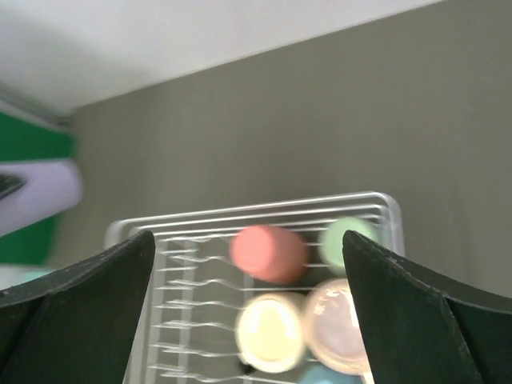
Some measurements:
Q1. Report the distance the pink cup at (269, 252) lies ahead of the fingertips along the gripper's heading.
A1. approximately 10 cm

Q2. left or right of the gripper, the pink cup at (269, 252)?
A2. right

